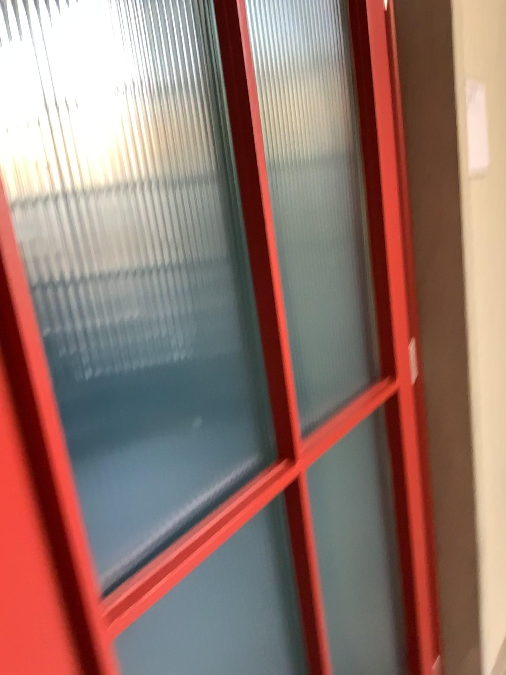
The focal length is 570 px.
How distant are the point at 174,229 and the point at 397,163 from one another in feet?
2.26

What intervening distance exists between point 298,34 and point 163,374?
3.05 feet

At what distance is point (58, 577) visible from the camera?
1.84 feet

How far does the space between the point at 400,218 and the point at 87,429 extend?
87 centimetres

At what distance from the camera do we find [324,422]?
1.01 m

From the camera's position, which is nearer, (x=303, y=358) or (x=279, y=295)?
(x=279, y=295)

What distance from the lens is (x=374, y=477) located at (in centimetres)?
129

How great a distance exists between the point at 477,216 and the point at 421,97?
17.7 inches

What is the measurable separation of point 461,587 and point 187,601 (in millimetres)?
1000

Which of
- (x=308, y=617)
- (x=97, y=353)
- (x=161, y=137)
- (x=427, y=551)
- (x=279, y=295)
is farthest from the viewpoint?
(x=427, y=551)

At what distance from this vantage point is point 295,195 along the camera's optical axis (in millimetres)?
1386

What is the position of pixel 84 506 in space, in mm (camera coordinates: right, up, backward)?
(-185, -186, -615)

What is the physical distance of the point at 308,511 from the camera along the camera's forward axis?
921 mm

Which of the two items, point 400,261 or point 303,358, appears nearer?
point 400,261

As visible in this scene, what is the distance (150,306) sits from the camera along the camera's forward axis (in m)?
0.70

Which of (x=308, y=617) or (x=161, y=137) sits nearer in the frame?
(x=161, y=137)

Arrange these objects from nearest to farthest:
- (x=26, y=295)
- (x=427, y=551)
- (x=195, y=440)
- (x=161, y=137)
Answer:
(x=26, y=295), (x=161, y=137), (x=195, y=440), (x=427, y=551)

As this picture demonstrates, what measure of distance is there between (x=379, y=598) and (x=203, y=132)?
3.58 ft

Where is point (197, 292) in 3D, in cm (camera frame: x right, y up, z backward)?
(-8, 6, -76)

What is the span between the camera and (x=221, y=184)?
31.5 inches

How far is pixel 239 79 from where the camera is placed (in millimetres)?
731

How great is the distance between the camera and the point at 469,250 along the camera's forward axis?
4.97 ft

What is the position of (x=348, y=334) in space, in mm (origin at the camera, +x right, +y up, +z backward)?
(233, 2, -1404)
